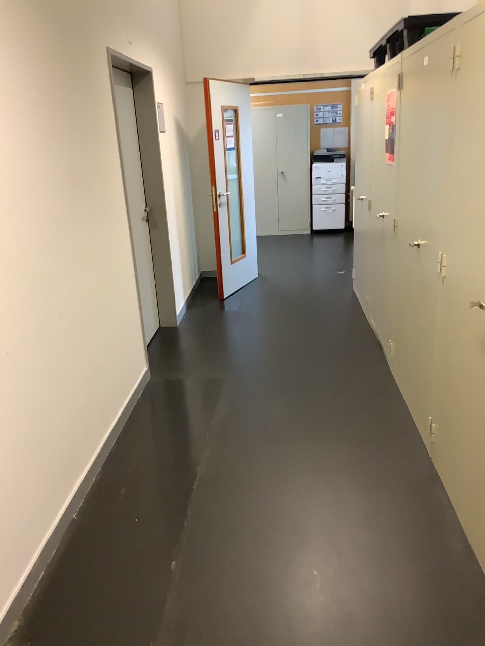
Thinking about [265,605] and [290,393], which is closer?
[265,605]

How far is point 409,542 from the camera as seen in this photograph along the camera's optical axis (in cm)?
206

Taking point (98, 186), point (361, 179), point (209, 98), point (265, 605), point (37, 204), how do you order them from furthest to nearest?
point (209, 98) → point (361, 179) → point (98, 186) → point (37, 204) → point (265, 605)

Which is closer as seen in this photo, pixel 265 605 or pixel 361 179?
pixel 265 605

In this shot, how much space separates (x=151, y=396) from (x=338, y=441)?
3.97 feet

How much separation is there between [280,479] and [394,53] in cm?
274

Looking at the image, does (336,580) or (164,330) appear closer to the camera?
(336,580)

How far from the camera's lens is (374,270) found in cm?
414

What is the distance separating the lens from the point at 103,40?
114 inches

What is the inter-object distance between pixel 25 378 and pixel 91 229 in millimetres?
986

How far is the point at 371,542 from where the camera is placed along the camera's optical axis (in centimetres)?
207

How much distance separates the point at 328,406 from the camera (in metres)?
3.12

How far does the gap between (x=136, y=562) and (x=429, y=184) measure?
78.8 inches

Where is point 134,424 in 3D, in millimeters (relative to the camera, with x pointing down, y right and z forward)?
(609, -606, 3027)

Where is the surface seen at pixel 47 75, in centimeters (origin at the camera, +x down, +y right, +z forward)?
(-98, -79, 219)

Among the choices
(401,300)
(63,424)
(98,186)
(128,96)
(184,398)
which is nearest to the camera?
(63,424)

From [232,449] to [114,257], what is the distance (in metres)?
1.25

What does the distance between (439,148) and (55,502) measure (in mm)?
2155

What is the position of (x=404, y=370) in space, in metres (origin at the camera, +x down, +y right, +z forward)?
(0.32, 0.94, 3.09)

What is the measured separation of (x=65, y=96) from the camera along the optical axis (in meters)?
2.37

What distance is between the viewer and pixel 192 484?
8.18 ft

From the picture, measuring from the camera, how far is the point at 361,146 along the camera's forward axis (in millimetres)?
4336

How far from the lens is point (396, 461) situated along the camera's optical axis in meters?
2.56
